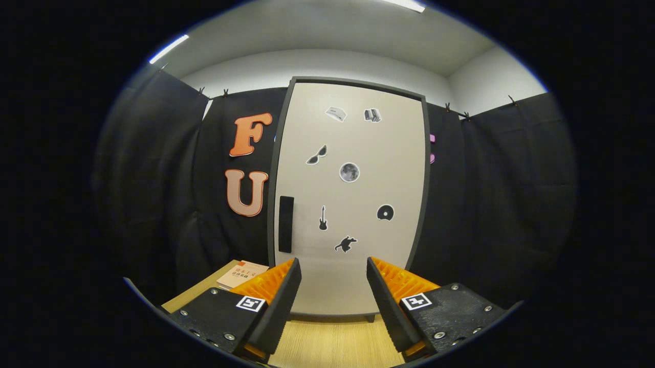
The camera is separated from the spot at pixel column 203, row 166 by 33.6 inches.
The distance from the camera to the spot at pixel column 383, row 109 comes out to 14.0 inches.
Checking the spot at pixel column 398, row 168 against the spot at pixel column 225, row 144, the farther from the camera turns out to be the spot at pixel column 225, row 144.
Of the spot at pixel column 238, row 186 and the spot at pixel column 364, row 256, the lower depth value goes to the spot at pixel column 364, row 256.
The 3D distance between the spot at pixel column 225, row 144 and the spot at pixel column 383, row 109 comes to 37.4 inches.
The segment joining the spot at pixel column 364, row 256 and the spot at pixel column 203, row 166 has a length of 43.5 inches.
